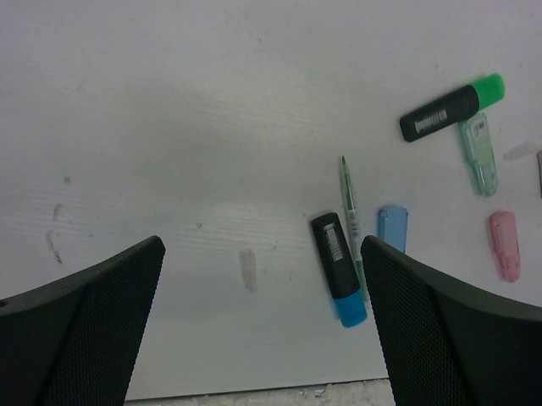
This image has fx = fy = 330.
<question>Suppose someone exchanges the positions of the blue cap @ column 351, row 306 and the pink eraser; where would the blue cap @ column 351, row 306 sit relative to the pink eraser in the photo, right or left?</question>
<answer>right</answer>
<question>If motion from the blue cap @ column 351, row 306's position to the pink eraser's position continued one more equal step, would it end up to the left or right of the pink eraser?</question>
<answer>right</answer>
<question>Plotting raw top-origin pixel (x, y) centers on a standard y-up chart, which point sits nearer the chart's bottom, the pink eraser or the blue cap @ column 351, row 306?</question>
<answer>the pink eraser</answer>
